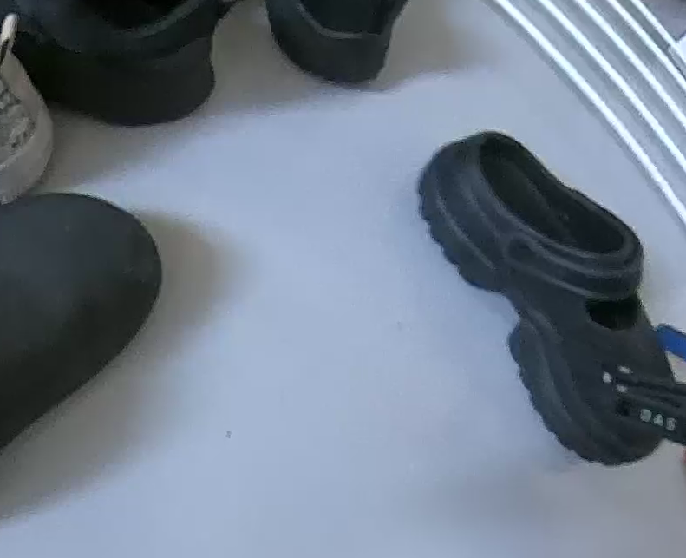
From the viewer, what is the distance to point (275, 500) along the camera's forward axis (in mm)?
364

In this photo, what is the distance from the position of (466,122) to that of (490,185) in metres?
0.121

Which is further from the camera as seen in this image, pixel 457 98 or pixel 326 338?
pixel 457 98

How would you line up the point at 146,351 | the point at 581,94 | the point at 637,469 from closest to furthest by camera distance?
the point at 146,351 → the point at 637,469 → the point at 581,94

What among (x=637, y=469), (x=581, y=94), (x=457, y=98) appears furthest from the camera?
(x=581, y=94)

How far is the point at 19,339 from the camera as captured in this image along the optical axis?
0.274 meters

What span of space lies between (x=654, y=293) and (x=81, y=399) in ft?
1.633

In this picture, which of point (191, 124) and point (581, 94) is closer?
point (191, 124)

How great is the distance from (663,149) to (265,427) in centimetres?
54.0

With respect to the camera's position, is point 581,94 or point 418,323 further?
point 581,94

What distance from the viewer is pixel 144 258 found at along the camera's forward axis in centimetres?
33.4

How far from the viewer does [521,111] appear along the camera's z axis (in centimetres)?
56.2

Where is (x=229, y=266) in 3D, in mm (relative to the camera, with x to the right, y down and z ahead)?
(-72, -8, 405)

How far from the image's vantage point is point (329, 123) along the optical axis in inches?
18.66

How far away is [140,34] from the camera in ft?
1.110

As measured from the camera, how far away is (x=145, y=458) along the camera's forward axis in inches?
13.56

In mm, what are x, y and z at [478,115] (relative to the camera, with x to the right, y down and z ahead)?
(120, -144, 537)

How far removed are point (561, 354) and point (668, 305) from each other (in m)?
0.233

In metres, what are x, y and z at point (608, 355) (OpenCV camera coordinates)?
(0.173, 0.040, 0.388)

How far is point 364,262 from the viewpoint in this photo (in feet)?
1.449

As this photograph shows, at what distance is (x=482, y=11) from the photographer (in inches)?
23.61

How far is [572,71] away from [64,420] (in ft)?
1.708

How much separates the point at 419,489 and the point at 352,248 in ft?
0.551
